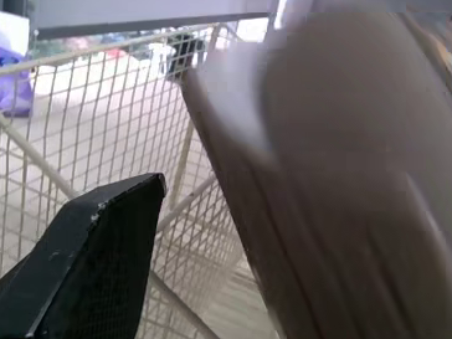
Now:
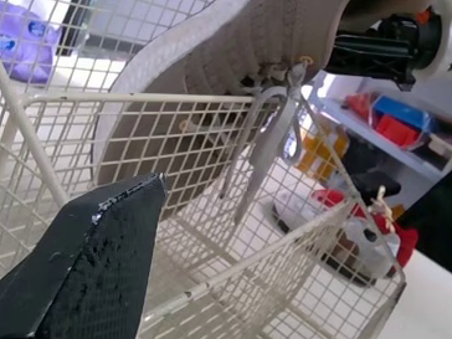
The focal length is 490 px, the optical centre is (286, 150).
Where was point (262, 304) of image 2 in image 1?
hidden
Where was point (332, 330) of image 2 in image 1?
hidden
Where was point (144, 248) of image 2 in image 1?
on the gripper
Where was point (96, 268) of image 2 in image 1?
on the gripper
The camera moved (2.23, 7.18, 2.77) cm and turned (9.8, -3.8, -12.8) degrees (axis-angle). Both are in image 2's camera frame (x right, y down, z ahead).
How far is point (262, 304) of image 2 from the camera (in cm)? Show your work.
Match in image 1: hidden, so can't triangulate
Depth ~ 34.9 cm
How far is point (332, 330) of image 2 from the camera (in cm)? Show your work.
Match in image 1: hidden, so can't triangulate
Depth ~ 41.8 cm
